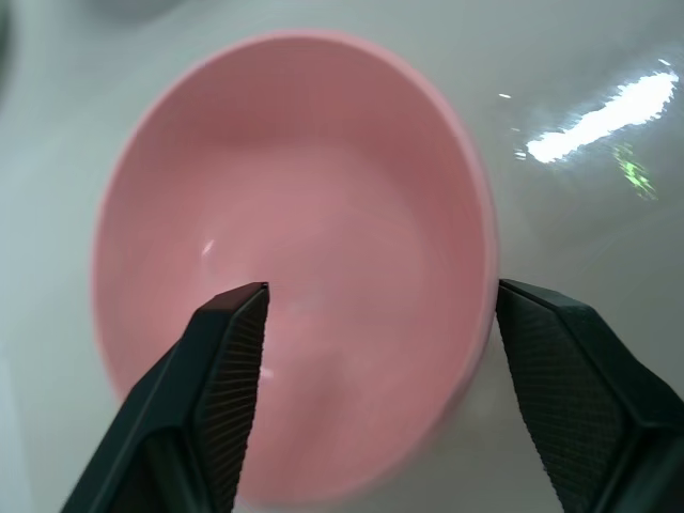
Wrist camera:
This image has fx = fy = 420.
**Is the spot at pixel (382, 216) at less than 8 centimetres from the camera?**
No

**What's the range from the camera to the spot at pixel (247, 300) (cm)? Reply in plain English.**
Its depth is about 8.6 centimetres.

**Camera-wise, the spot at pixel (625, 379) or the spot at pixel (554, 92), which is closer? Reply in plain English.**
The spot at pixel (625, 379) is nearer.

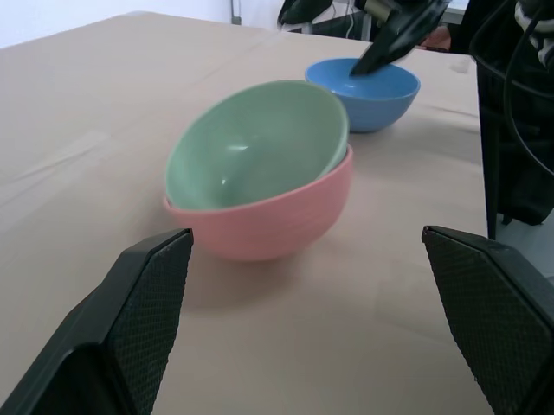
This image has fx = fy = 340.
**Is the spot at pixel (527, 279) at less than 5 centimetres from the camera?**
No

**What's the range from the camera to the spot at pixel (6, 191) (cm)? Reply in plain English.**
Its depth is about 33.4 centimetres.

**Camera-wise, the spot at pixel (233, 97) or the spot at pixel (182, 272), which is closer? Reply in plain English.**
The spot at pixel (182, 272) is nearer.

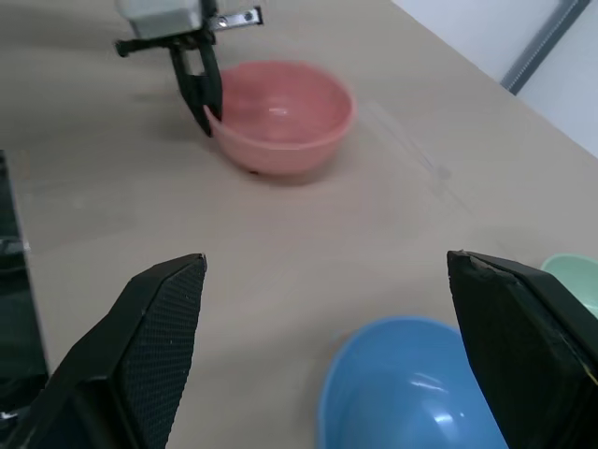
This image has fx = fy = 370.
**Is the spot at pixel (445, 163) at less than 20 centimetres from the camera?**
No

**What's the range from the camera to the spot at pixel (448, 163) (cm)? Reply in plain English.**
Its depth is about 46.8 centimetres.

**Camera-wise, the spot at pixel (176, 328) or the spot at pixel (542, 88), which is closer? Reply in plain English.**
The spot at pixel (176, 328) is nearer.

